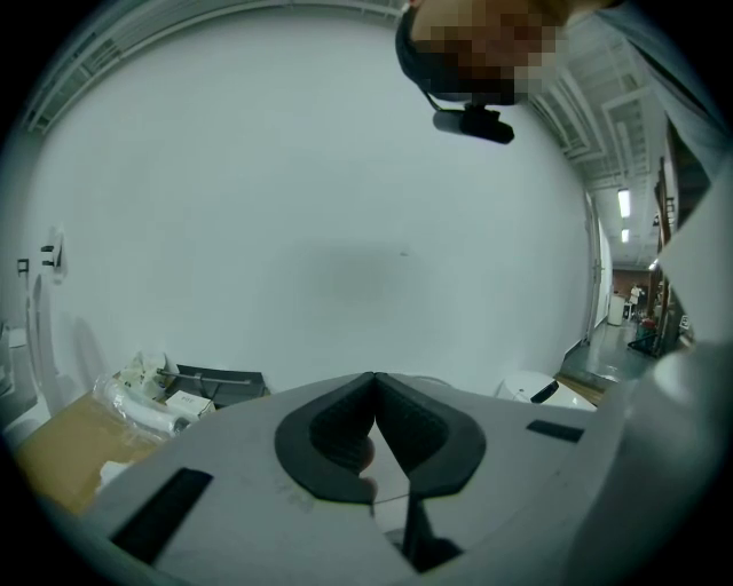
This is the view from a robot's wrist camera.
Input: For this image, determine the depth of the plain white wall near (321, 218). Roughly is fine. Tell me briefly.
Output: Estimated at 41 centimetres.
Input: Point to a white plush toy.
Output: I can't answer that: there isn't a white plush toy in the photo.
